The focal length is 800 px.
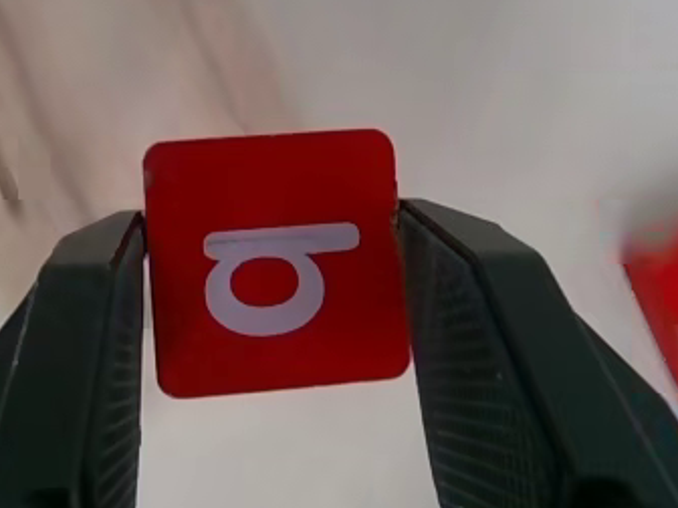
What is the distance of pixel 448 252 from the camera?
0.085m

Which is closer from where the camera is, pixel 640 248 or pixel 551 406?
pixel 551 406

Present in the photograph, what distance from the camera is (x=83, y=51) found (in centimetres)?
15.0

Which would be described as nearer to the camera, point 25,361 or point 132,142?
point 25,361

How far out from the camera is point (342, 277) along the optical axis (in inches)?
4.06

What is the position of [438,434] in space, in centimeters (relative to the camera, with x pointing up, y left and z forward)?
(-2.0, -1.1, 9.3)

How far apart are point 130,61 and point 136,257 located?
0.233 ft

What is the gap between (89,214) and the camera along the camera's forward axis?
0.149 m

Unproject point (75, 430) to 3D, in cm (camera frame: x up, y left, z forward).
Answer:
(-1.4, 2.0, 6.1)

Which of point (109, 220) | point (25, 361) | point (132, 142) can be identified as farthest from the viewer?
point (132, 142)

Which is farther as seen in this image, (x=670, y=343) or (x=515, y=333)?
(x=670, y=343)

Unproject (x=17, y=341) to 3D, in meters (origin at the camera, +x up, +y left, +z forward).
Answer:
(-0.008, 0.028, 0.067)

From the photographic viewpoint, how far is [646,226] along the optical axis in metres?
0.167

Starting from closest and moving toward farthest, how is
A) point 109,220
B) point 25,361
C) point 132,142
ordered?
point 25,361, point 109,220, point 132,142

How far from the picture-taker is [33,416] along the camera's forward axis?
0.204 ft

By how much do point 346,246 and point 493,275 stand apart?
0.098ft

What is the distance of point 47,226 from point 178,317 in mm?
61

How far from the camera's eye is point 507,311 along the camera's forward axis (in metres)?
0.073

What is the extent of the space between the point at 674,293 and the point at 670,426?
9.9 centimetres

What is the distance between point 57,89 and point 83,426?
0.345 ft

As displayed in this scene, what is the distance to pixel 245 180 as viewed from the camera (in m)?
0.099

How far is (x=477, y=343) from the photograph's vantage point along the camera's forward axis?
0.249 feet
